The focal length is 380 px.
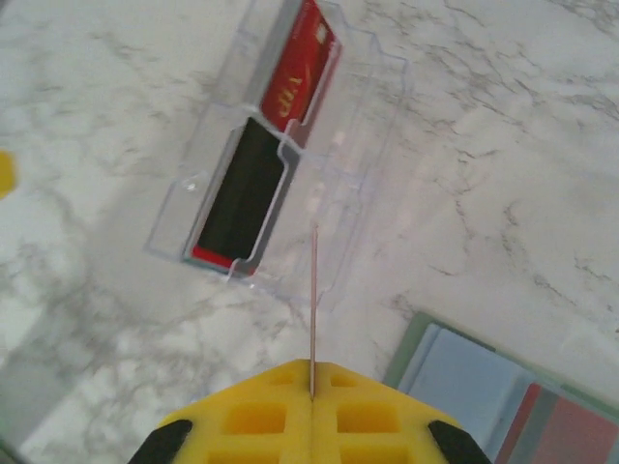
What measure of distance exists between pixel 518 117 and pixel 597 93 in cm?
5.6

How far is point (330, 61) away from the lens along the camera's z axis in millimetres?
271

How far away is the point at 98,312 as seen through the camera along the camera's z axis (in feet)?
1.094

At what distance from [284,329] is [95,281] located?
0.183 metres

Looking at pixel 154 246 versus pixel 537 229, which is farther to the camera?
pixel 154 246

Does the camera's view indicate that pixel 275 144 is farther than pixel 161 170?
No

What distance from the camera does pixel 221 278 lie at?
31.5 centimetres

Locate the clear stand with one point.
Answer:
[372,107]

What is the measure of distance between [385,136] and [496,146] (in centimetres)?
8.4

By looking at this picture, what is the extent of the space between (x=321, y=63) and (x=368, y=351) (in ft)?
0.683

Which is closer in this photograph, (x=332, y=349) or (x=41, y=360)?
(x=332, y=349)

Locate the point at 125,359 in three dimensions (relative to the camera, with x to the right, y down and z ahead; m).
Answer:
(-0.155, 0.105, 0.319)

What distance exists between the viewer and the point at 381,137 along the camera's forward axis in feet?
1.014

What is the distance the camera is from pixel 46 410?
12.79 inches

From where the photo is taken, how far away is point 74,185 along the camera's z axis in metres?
0.368

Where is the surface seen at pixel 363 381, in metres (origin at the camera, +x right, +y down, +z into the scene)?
(0.011, 0.031, 0.080)

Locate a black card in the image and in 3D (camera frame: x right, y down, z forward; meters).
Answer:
(243, 193), at (-0.041, -0.026, 0.235)

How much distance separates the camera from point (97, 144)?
37.3 cm

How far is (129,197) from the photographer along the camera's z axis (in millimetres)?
351
